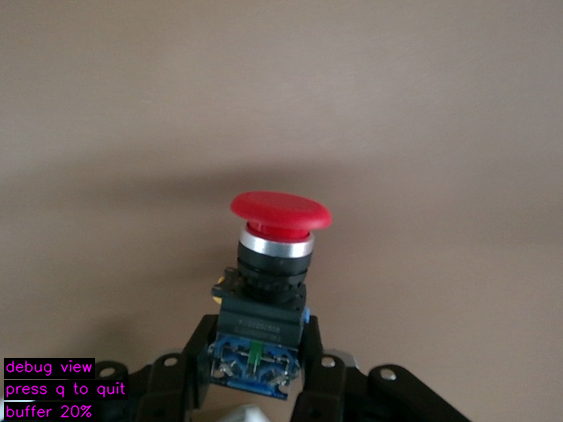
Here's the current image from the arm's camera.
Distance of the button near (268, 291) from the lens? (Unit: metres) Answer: 0.133 m
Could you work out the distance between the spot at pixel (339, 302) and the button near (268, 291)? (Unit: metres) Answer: 0.230 m
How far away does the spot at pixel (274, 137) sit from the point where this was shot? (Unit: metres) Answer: 0.311 m
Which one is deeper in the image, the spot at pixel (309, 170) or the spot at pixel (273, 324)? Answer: the spot at pixel (309, 170)
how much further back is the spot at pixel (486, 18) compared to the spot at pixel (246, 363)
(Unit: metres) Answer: 0.148 m
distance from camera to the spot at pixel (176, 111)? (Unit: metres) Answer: 0.309 m
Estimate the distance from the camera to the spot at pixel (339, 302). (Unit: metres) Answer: 0.346 m
